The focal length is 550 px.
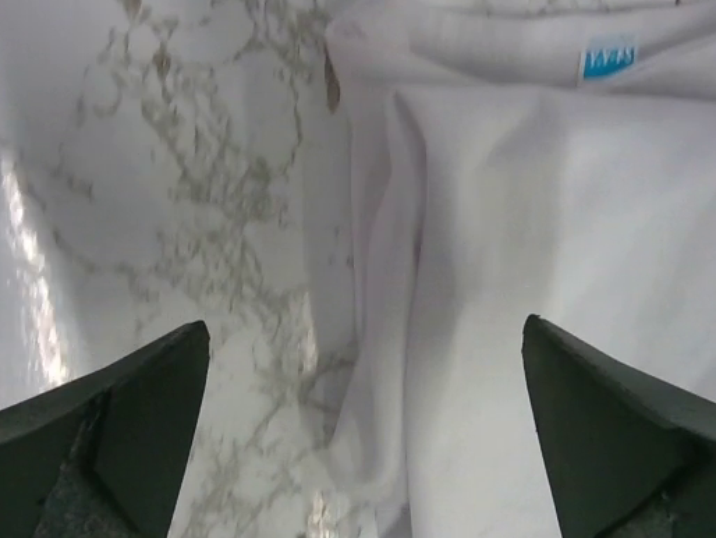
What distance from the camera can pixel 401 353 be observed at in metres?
0.164

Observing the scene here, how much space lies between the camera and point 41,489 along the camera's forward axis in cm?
7.5

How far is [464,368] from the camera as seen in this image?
0.543ft

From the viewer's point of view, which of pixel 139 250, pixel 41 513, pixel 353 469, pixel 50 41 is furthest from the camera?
pixel 353 469

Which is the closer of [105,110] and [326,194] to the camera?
[105,110]

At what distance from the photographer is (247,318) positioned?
17.7 centimetres

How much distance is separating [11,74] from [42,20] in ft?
0.050

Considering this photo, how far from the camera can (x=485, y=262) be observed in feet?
0.502

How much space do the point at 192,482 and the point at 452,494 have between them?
0.088 m

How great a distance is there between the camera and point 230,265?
169mm

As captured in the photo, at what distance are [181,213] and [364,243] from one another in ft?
0.184

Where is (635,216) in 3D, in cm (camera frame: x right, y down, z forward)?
(8.9, -1.7, 17.2)

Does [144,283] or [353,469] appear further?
[353,469]

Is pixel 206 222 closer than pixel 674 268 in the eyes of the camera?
Yes

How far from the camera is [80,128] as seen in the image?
0.472 feet

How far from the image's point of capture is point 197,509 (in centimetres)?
19.2

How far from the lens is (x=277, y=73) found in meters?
0.157

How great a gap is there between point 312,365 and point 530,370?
0.255 feet

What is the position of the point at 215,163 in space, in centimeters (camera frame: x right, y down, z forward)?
(-4.1, -3.0, 15.9)

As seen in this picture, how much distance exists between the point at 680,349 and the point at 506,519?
0.097 m

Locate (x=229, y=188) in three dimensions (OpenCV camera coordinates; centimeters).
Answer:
(-3.8, -2.4, 16.2)

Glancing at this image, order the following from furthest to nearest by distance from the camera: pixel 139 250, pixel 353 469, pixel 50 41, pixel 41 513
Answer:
pixel 353 469, pixel 139 250, pixel 50 41, pixel 41 513

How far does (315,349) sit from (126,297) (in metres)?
0.063
